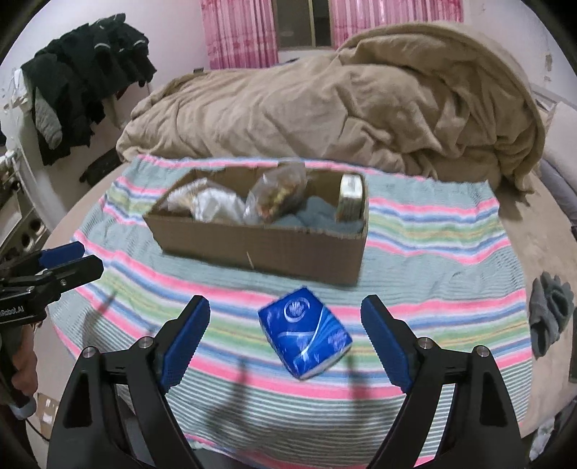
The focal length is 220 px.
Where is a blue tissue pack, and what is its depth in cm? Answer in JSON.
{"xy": [305, 336], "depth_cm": 17.0}
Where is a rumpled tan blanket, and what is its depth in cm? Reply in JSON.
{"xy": [325, 108], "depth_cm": 34.5}
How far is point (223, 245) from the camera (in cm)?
22.3
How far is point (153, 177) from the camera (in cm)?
41.9
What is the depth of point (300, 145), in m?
0.387
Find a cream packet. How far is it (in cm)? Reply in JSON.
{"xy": [351, 197], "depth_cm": 21.6}
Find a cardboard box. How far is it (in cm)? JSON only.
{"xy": [260, 249], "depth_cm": 21.2}
